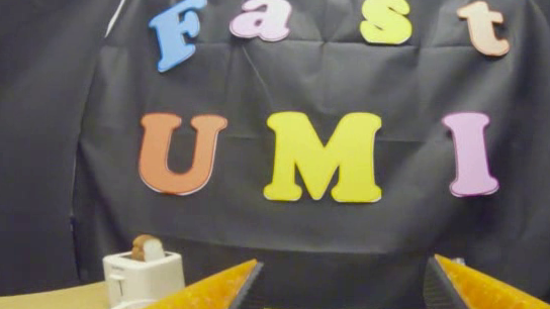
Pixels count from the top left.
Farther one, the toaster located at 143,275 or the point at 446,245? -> The point at 446,245, by depth.
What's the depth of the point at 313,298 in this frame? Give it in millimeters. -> It's about 880 millimeters away.
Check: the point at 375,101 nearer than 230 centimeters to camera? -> yep
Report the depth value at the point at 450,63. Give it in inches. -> About 39 inches from the camera.
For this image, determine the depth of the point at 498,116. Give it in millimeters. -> It's roughly 885 millimeters from the lens.
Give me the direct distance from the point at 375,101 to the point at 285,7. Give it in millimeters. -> approx 554 millimeters
